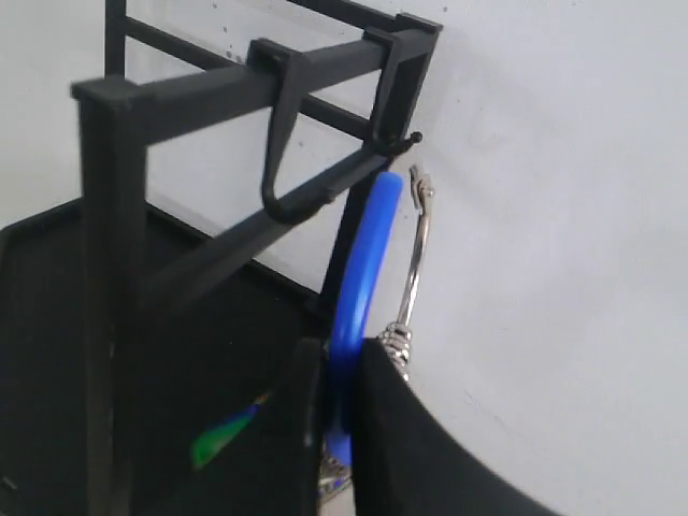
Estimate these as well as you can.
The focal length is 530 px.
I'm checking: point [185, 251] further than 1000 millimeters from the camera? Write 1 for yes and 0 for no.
0

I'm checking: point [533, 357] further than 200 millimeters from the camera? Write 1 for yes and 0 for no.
1

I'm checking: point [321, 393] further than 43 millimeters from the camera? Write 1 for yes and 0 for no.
1

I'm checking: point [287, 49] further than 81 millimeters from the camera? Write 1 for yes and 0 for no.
1

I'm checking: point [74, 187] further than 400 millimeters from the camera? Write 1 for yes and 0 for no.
1

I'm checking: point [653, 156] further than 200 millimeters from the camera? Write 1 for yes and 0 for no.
1

